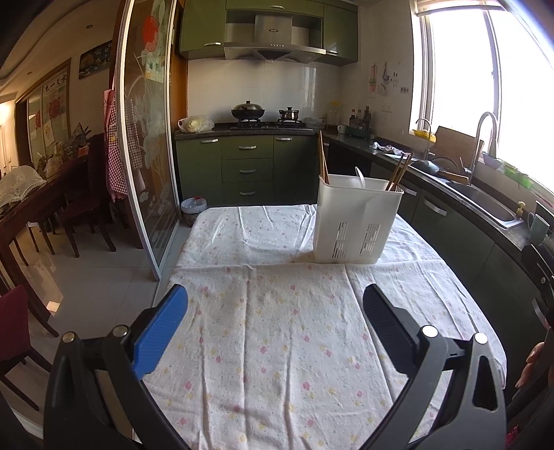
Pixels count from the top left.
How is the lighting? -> Bright, with an overexposed window
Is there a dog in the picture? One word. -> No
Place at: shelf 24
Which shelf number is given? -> The shelf number given is 24.
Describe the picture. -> A gripper's two blue-padded fingers face a pale surface with a white container of sticks on it, in a room with kitchen cabinets and a sink.
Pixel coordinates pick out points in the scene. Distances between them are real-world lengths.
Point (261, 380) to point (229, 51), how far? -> 2.22 meters
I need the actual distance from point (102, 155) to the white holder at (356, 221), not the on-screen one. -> 1.63 meters
